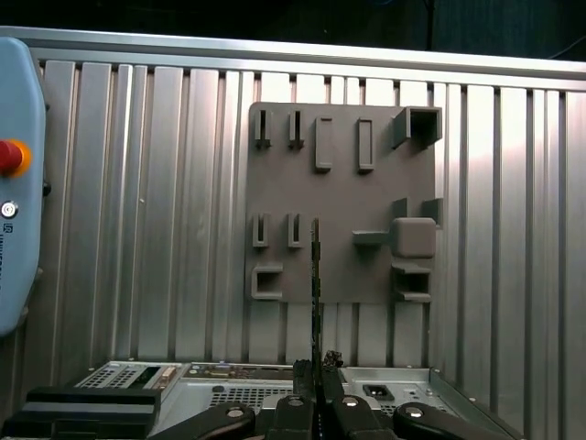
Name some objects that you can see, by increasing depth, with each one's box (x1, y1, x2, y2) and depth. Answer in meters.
black plastic part: [331, 396, 397, 440], 0.100 m
black plastic part: [266, 396, 318, 440], 0.101 m
black plastic part: [2, 388, 160, 440], 0.239 m
gray plastic block: [390, 217, 436, 258], 0.257 m
gray plastic block: [353, 231, 389, 247], 0.327 m
gray plastic block: [251, 262, 283, 301], 0.369 m
gray plastic block: [421, 198, 443, 226], 0.374 m
gray plastic block: [253, 214, 270, 248], 0.377 m
gray plastic block: [288, 214, 308, 248], 0.377 m
gray plastic block: [391, 262, 431, 302], 0.378 m
gray plastic block: [251, 109, 272, 148], 0.378 m
gray plastic block: [289, 110, 305, 149], 0.383 m
gray plastic block: [315, 116, 335, 172], 0.388 m
gray plastic block: [357, 118, 375, 173], 0.391 m
gray plastic block: [392, 106, 442, 149], 0.395 m
gray plastic fixture board: [245, 103, 442, 303], 0.397 m

